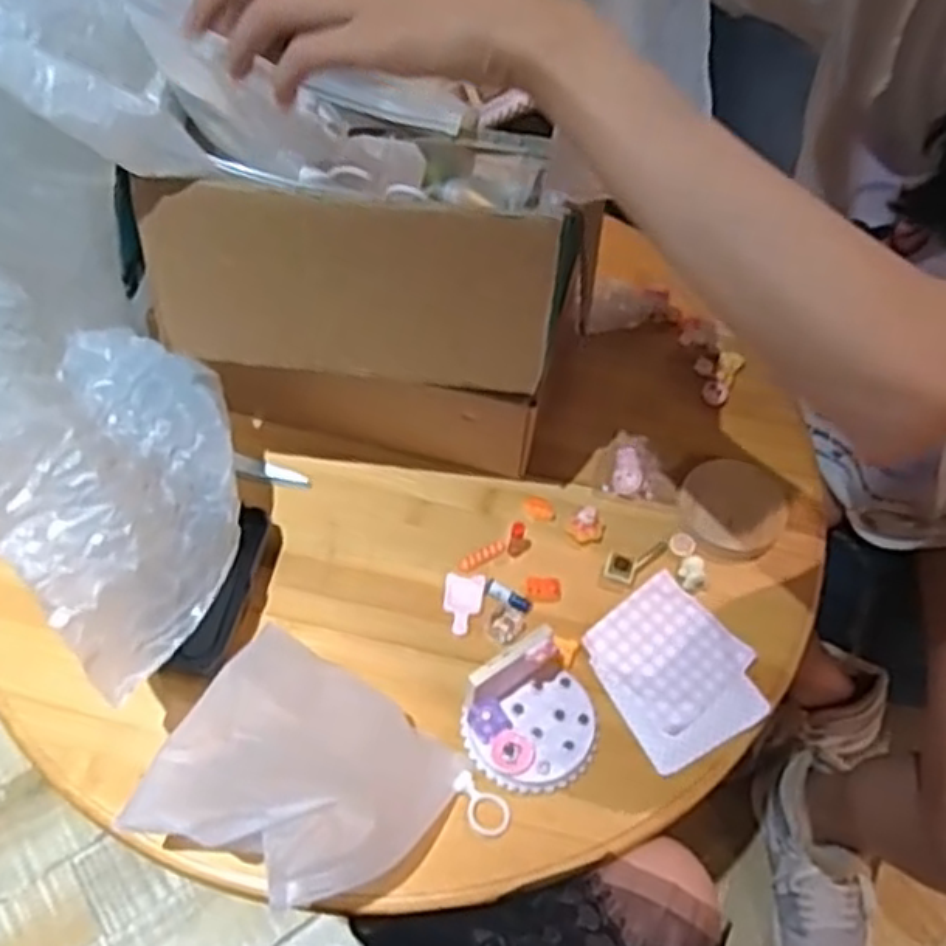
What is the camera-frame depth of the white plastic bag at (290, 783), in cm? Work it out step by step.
Edges: (186, 715), (404, 859)
Actual size across the line of sight ≈ 14.0 cm
Apparent size = √((404 − 186)² + (859 − 715)²) = 261 px
Focal length ≈ 960 px
Distance = focal length × actual size ÷ apparent size = 960 × 14.0 ÷ 261 = 51.5 cm
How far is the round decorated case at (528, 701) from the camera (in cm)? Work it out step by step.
Edges: (490, 660), (564, 786)
Actual size across the line of sight ≈ 8.1 cm
Apparent size = √((564 − 490)² + (786 − 660)²) = 146 px
Distance = focal length × actual size ÷ apparent size = 960 × 8.1 ÷ 146 = 53.3 cm
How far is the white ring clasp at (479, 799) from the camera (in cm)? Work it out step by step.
Edges: (454, 782), (508, 827)
Actual size across the line of sight ≈ 3.9 cm
Apparent size = √((508 − 454)² + (827 − 782)²) = 70 px
Distance = focal length × actual size ÷ apparent size = 960 × 3.9 ÷ 70 = 53.5 cm
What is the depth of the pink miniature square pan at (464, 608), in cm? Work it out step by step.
Edges: (466, 574), (459, 636)
Actual size across the line of sight ≈ 3.9 cm
Apparent size = √((466 − 459)² + (636 − 574)²) = 62 px
Distance = focal length × actual size ÷ apparent size = 960 × 3.9 ÷ 62 = 60.4 cm
